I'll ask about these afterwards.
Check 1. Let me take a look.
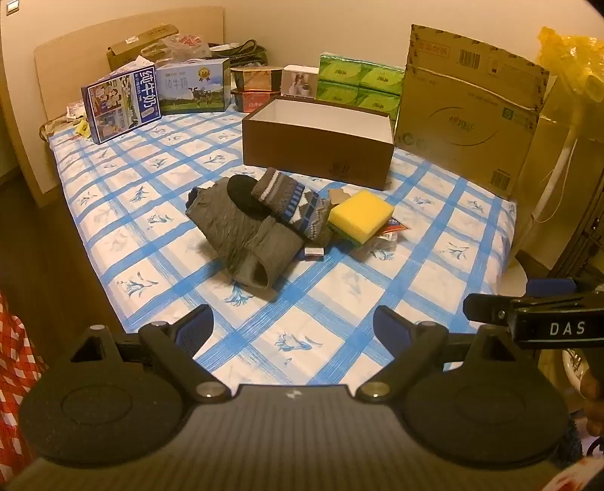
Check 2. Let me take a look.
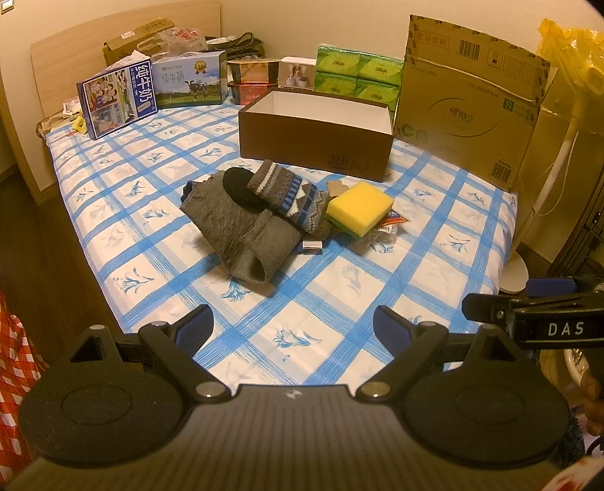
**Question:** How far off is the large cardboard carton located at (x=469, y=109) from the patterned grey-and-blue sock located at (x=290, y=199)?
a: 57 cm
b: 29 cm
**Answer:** a

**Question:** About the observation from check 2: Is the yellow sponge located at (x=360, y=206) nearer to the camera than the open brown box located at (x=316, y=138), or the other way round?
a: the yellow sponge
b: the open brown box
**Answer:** a

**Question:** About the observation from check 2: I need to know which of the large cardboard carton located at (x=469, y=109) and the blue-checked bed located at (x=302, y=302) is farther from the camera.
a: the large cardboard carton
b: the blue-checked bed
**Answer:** a

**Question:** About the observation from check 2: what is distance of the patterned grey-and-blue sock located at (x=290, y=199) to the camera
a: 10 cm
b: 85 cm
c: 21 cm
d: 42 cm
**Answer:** d

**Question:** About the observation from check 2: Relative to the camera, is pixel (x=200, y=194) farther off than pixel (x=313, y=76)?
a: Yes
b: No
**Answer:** b

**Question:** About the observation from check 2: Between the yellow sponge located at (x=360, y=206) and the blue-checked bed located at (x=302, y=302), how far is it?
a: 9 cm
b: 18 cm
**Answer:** b

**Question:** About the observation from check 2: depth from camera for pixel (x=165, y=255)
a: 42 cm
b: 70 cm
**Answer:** a

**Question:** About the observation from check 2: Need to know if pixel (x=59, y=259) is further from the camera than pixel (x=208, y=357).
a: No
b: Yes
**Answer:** b

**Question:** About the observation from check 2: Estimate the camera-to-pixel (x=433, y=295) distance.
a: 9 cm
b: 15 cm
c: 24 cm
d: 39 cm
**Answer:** d

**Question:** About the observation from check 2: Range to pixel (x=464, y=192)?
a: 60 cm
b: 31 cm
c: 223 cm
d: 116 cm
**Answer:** a

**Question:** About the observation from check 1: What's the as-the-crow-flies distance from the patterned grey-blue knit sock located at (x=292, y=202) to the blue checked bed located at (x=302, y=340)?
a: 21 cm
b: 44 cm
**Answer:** a

